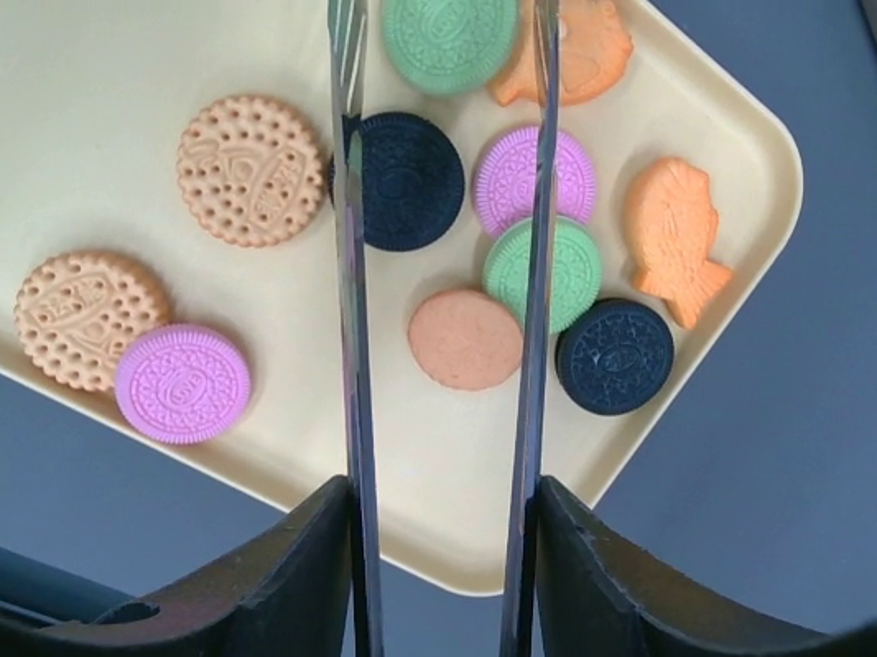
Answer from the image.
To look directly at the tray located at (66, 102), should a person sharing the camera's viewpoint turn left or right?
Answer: left
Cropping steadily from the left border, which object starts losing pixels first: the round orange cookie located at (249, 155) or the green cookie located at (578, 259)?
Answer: the round orange cookie
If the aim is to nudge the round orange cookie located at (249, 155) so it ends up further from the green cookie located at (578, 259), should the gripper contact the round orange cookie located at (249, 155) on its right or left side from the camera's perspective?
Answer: right
